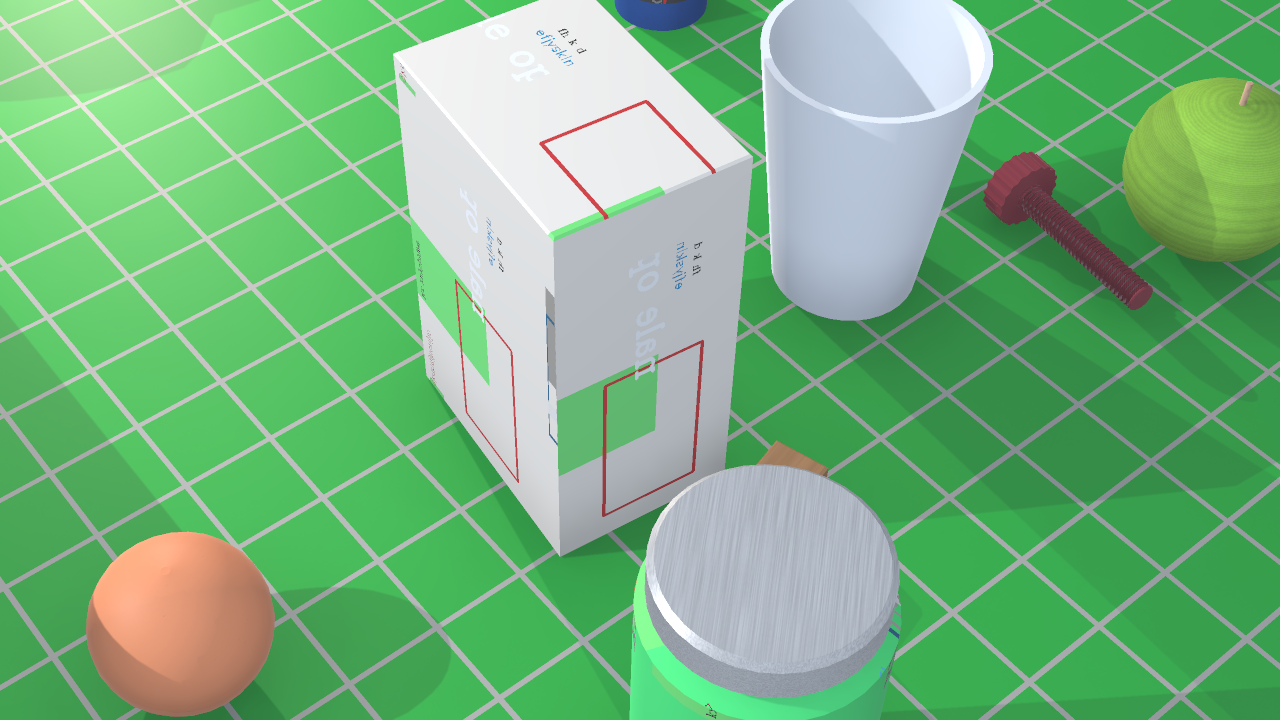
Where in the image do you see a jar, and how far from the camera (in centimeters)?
(765, 602), 43.2 centimeters

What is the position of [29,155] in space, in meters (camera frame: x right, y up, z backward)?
(-0.253, 0.085, -0.736)

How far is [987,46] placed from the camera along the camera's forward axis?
0.622 metres

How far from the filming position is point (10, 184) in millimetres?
724

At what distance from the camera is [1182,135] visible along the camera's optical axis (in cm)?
66.9

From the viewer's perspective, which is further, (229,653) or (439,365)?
(439,365)

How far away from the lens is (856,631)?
0.427 m

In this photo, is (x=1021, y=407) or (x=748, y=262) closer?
(x=1021, y=407)

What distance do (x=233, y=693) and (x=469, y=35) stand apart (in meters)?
0.215

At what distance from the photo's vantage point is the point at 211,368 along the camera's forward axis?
66.1 cm

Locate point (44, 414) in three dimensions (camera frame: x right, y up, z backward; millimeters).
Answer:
(-216, -20, -644)

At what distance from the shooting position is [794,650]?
423 mm

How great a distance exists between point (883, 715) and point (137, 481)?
0.270m

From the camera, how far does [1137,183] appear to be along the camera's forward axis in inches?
27.00

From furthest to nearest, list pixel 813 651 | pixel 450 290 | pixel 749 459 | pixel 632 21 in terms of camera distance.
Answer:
pixel 632 21 > pixel 749 459 > pixel 450 290 > pixel 813 651

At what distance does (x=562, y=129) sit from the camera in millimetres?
524

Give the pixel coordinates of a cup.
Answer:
[860, 168]

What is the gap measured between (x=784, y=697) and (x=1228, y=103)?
0.353 metres

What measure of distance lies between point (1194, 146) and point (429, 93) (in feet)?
0.987
